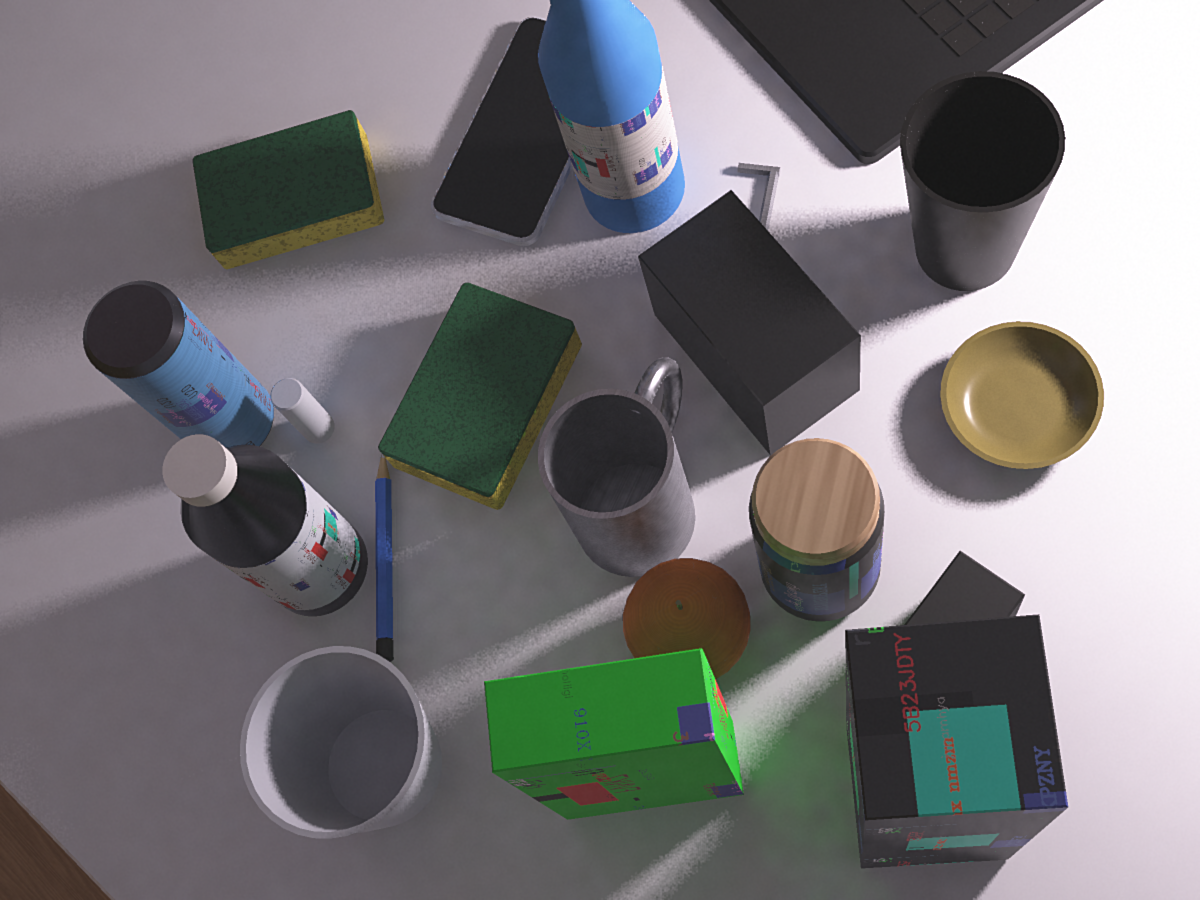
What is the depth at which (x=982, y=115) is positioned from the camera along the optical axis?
2.539 ft

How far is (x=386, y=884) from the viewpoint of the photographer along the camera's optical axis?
0.770 m

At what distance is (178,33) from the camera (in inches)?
38.31

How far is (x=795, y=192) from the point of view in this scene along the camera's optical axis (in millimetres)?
867

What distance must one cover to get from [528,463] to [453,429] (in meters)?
0.048

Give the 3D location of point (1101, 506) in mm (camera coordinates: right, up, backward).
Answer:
(258, -29, -779)

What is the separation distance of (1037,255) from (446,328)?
327 mm

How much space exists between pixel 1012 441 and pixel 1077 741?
15.7cm

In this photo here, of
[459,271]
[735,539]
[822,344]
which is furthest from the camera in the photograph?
[459,271]

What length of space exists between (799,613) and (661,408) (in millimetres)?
129

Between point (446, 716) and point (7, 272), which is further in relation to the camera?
point (7, 272)

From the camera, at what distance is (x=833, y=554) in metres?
0.673

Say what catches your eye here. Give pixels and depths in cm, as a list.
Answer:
- cup (339, 745): 79.4 cm
- cylinder (302, 410): 81.7 cm

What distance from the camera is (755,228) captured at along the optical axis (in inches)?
30.68

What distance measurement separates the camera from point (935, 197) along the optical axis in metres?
0.729

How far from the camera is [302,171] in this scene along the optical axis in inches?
35.00

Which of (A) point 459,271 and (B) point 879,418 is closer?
(B) point 879,418

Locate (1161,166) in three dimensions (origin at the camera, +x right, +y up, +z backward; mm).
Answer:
(310, 157, -837)
